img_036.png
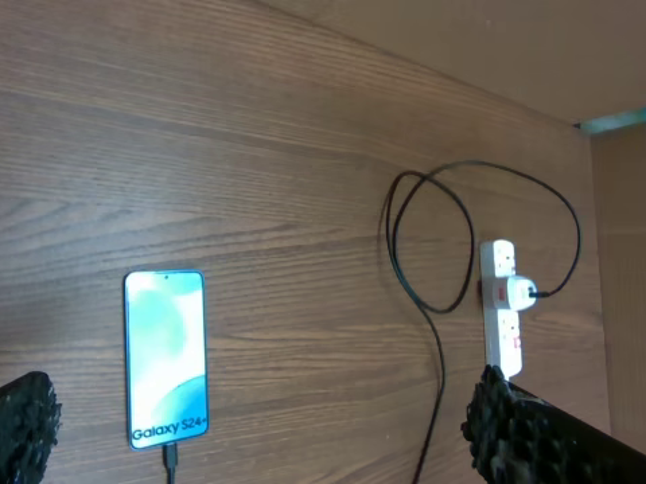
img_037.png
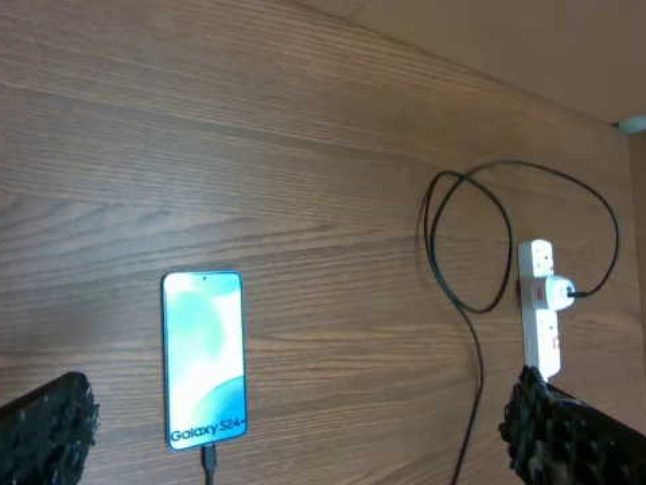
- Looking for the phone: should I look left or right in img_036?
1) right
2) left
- 2) left
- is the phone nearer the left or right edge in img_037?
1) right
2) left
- 2) left
